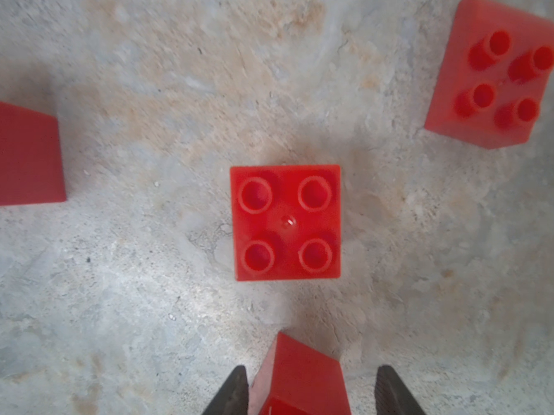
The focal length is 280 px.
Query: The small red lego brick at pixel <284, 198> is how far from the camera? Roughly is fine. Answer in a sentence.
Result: The small red lego brick at pixel <284, 198> appears at a camera distance of 8 centimetres.
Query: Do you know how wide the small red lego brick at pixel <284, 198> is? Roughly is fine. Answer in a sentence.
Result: The small red lego brick at pixel <284, 198> is roughly 3 centimetres across.
